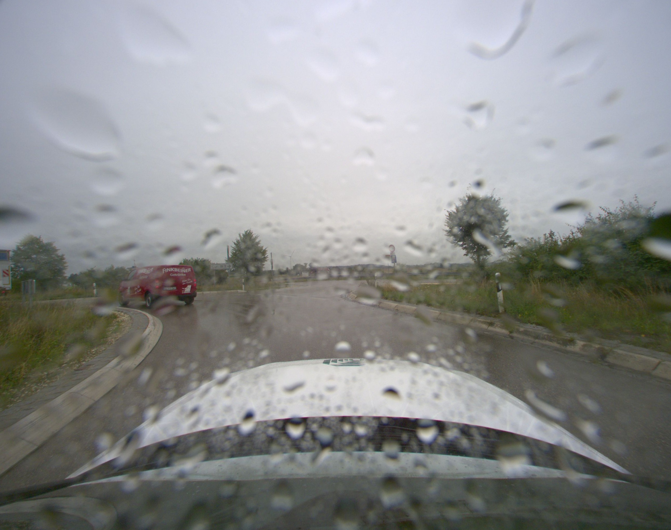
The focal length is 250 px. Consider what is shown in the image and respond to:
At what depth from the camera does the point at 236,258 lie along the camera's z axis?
91.1 feet

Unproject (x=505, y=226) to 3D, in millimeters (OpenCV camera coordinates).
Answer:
(9393, -2053, 14277)

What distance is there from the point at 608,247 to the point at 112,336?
14.3 metres

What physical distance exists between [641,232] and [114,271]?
4156cm

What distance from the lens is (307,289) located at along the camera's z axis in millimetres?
20661

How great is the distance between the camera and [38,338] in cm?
495

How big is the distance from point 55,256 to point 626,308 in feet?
139

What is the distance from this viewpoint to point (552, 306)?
20.1 feet

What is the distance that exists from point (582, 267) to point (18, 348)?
14553mm

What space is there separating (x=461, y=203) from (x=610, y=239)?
7813 mm

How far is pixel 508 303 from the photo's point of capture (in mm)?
6103

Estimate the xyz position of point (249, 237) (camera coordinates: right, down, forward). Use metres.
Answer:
(-10.27, -2.87, 28.42)

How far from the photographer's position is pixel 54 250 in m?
25.4

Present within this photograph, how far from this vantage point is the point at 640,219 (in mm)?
9745

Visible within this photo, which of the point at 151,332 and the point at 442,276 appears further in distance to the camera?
the point at 442,276

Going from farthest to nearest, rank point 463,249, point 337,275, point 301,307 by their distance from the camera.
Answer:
point 337,275 → point 463,249 → point 301,307

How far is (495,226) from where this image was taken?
15.3 metres

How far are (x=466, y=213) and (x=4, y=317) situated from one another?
1895 centimetres

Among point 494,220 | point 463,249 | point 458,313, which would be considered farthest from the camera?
point 463,249

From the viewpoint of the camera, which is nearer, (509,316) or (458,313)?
(509,316)

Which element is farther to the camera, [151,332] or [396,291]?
[396,291]

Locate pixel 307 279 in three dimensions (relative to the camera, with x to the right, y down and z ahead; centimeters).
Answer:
(-558, 273, 4290)

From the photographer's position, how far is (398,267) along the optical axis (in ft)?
115
